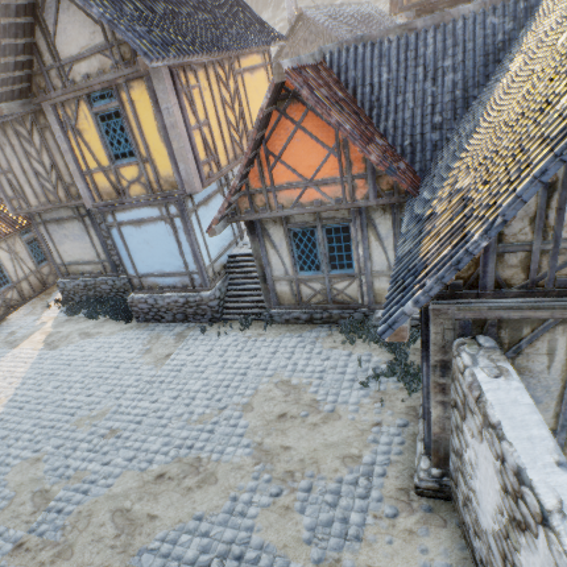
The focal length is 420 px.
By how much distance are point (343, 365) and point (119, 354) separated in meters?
7.08

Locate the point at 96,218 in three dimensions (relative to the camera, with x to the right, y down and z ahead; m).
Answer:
(-6.76, -2.27, 15.09)

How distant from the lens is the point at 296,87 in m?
8.37

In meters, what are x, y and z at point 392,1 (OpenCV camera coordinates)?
(4.23, -11.10, 18.99)

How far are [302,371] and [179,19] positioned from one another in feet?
32.9

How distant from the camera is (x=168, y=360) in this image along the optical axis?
11821 mm

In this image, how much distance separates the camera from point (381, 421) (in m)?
8.34

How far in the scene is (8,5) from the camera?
995cm

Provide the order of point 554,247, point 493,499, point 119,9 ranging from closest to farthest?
point 493,499
point 554,247
point 119,9

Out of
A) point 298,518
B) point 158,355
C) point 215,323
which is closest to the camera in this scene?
point 298,518

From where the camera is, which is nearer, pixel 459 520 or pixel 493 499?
pixel 493 499

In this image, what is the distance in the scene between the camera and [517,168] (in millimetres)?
4458

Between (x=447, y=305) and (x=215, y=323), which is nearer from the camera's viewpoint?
(x=447, y=305)

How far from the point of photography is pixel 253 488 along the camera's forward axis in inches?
289

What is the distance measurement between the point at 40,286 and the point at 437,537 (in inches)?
761

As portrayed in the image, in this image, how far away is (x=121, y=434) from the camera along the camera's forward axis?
9303 millimetres

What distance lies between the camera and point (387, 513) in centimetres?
652

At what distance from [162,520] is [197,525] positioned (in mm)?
707

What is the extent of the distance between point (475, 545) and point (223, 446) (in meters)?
4.85

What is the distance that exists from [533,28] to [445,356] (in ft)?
21.4

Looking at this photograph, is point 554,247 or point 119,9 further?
point 119,9

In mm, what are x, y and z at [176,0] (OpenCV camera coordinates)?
(-3172, -8013, 13069)

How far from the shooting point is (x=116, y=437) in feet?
30.3
